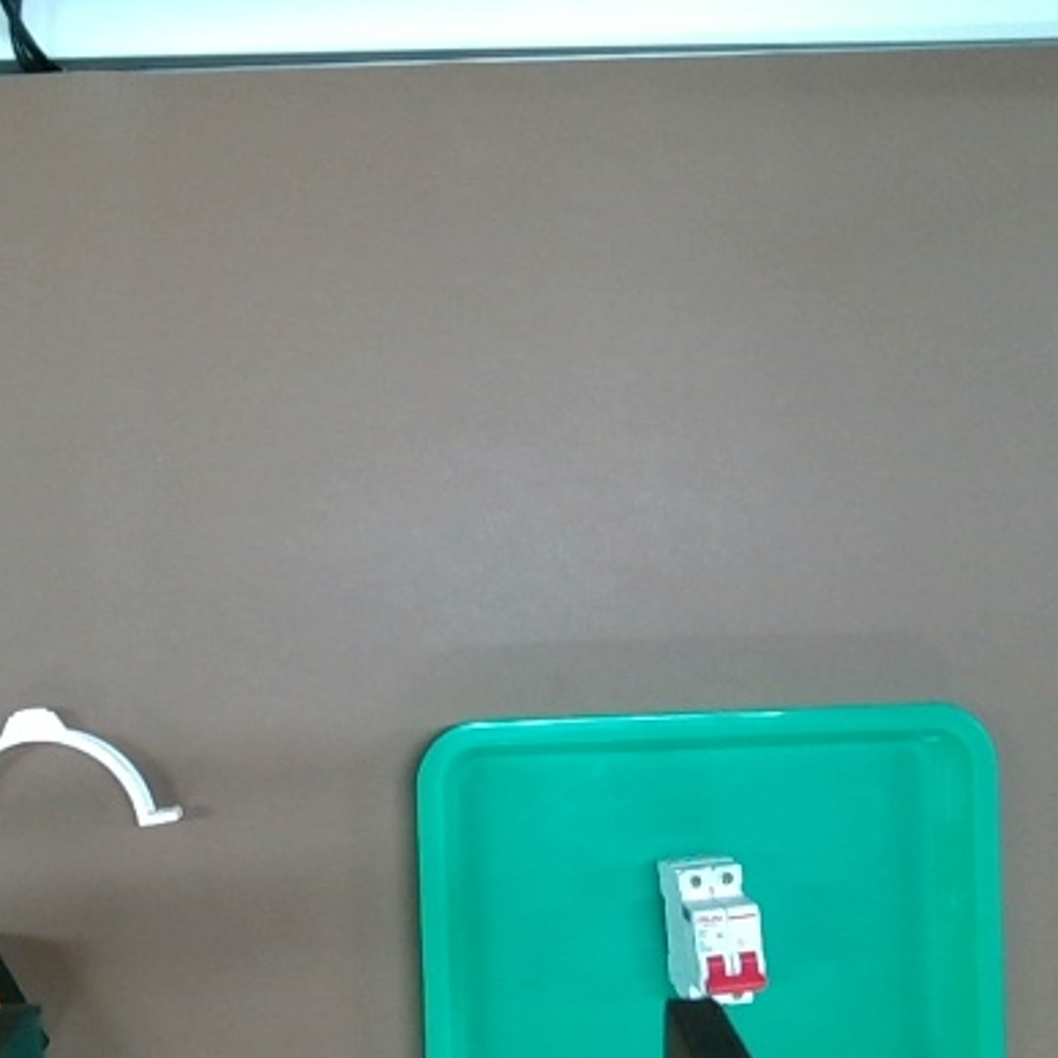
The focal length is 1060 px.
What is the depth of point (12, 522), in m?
0.601
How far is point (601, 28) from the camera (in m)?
0.611
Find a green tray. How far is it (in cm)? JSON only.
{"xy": [857, 811], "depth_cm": 62.2}
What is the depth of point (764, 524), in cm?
61.9
